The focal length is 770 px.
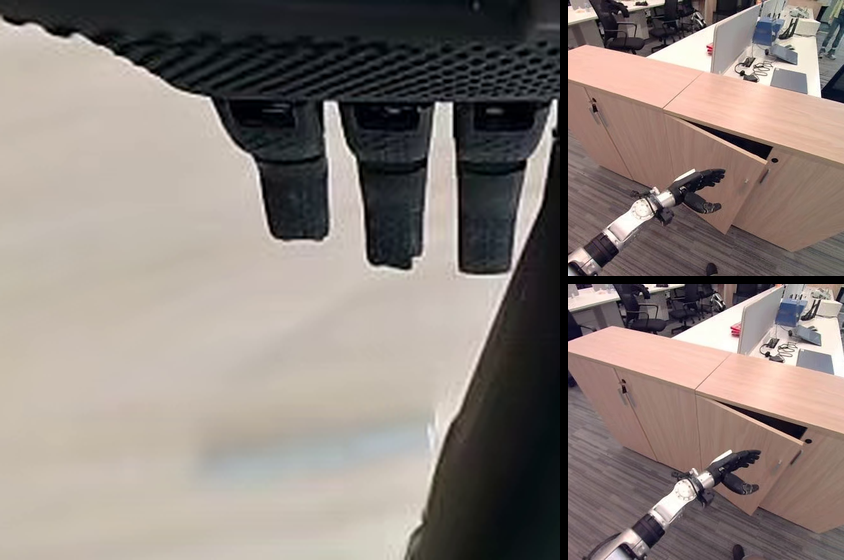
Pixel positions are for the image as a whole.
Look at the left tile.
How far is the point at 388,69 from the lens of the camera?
0.280ft

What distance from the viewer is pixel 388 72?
8.6 centimetres

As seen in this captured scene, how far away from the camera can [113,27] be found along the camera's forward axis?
2.82 inches

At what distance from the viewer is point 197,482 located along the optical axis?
0.503 meters

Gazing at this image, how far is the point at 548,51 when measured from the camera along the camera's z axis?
0.256ft

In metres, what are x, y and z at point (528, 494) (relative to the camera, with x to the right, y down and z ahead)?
(0.020, 0.017, 0.060)

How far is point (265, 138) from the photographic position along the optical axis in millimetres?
152

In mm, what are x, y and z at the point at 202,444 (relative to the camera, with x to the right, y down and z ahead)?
(-42, 96, 489)

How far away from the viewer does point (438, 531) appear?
0.071m

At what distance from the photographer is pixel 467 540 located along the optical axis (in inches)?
2.62

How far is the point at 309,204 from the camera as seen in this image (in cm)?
19.4

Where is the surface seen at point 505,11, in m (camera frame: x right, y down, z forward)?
(0.017, -0.021, 0.056)
